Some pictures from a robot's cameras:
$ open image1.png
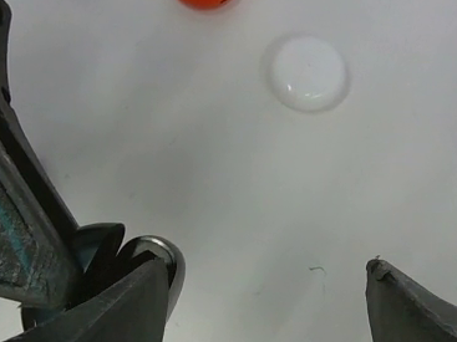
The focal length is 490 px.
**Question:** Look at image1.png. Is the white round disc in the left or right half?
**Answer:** right

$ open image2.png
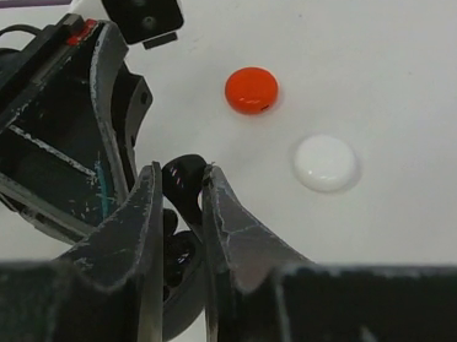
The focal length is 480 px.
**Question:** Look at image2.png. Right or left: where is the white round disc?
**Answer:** right

